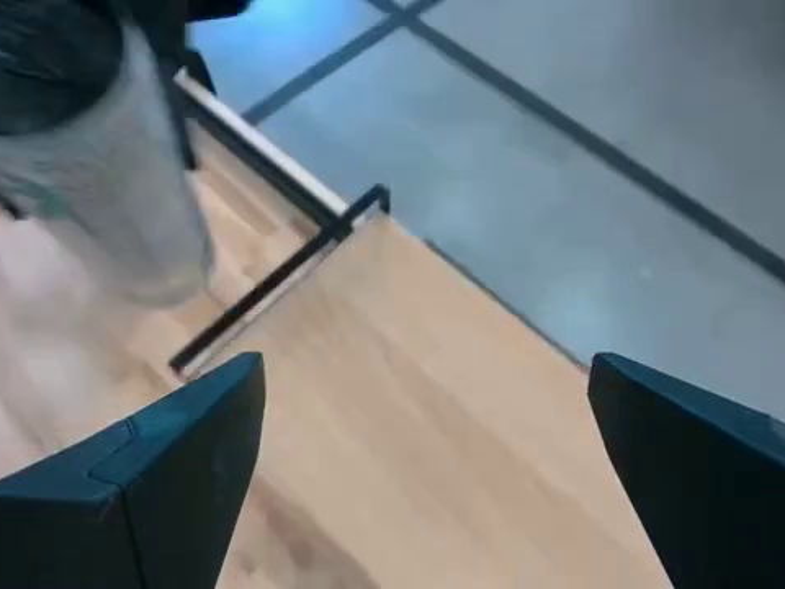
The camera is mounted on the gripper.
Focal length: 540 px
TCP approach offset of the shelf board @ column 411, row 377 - 237 millimeters
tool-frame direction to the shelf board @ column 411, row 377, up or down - down
